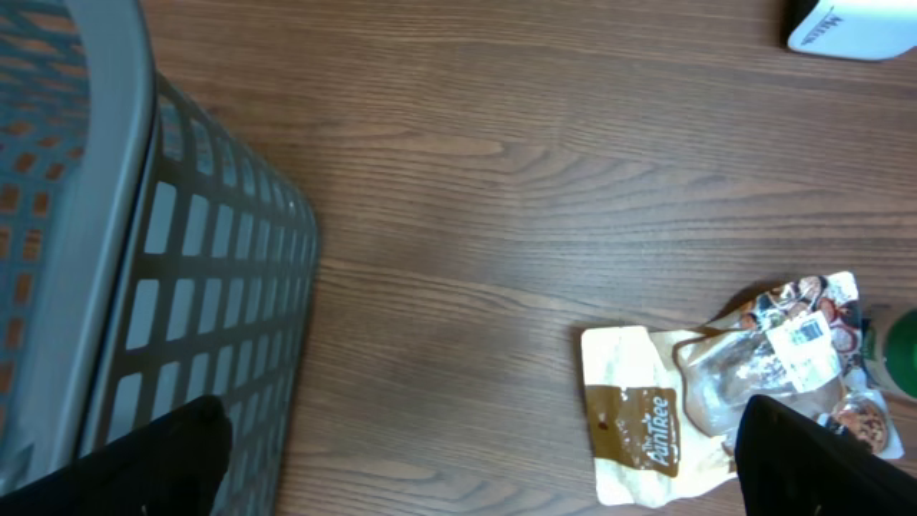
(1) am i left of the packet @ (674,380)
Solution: yep
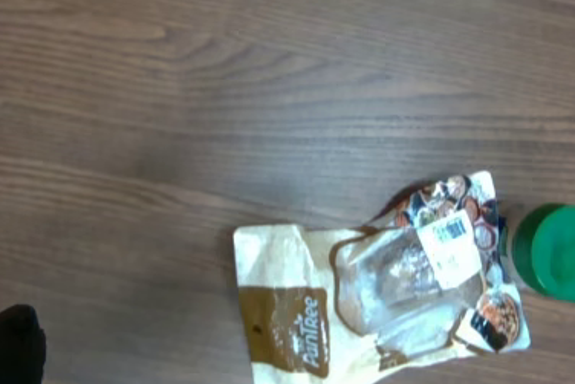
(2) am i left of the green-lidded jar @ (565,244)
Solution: yep
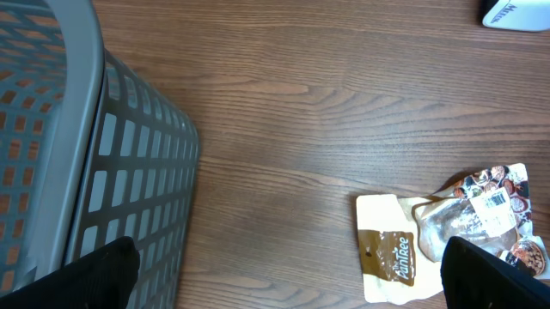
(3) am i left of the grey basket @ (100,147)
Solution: nope
